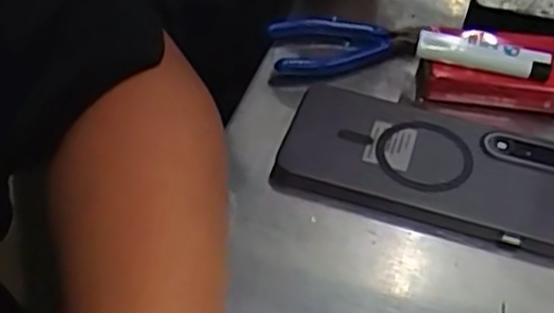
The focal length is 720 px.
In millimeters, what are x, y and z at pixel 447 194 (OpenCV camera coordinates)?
(91, 20, 386)

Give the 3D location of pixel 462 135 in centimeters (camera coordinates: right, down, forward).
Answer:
(10.8, -1.2, 42.0)

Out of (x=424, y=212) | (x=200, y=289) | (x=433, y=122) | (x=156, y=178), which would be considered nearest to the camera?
(x=200, y=289)

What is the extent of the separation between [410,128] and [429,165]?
0.097ft

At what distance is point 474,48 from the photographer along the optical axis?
444 mm

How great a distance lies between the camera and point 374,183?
39.0 cm

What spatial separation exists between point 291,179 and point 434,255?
3.42 inches

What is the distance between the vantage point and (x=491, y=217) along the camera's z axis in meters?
0.374

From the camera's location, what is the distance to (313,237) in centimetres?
37.1

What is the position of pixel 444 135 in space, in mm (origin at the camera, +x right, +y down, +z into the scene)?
(97, -12, 418)

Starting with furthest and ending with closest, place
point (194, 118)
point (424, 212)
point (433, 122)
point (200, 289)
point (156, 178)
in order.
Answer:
point (433, 122) → point (424, 212) → point (194, 118) → point (156, 178) → point (200, 289)

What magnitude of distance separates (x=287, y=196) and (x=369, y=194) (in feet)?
0.150

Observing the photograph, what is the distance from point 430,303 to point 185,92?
0.158m

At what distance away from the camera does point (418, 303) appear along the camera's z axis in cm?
35.2

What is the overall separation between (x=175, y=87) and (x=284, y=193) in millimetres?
91

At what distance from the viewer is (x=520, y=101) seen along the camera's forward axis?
1.474ft

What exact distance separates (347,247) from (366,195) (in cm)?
3.3

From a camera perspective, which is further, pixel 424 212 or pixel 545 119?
pixel 545 119

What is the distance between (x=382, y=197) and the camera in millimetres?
386

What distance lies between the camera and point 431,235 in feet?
1.264

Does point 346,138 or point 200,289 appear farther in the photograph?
point 346,138

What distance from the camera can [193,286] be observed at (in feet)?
0.849
